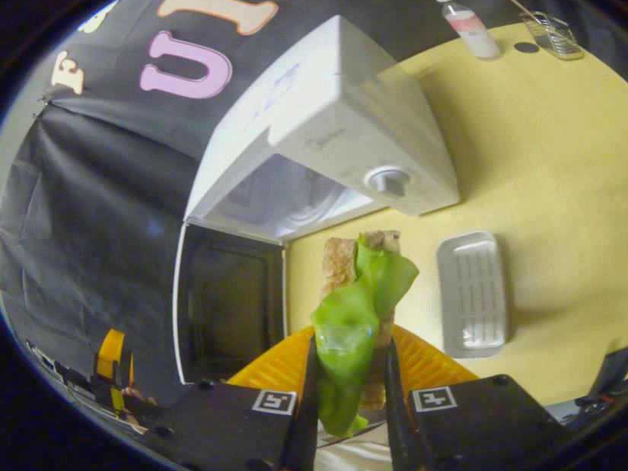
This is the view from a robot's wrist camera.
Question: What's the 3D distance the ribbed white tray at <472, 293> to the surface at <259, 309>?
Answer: About 41.6 cm

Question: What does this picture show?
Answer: A wide-angle view of an orange-fingered gripper at a green leafy-looking item in front of an open white microwave on a yellow table.

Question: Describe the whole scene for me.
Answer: A gripper with orange fingers is over a pale yellow table, with a green leafy-looking item and a brown piece between its fingers. A white microwave sits on the table with its door open, and a light ribbed tray lies nearby. Behind it is a dark covering with colourful letters on it, and a bottle with a pink label stands at the far side of the table.

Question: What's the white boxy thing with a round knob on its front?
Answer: It's a microwave oven.

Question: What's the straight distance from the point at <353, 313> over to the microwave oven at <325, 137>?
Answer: About 13.9 cm

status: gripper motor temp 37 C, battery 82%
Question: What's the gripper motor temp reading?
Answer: 37 C

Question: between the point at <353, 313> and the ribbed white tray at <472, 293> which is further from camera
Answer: The ribbed white tray

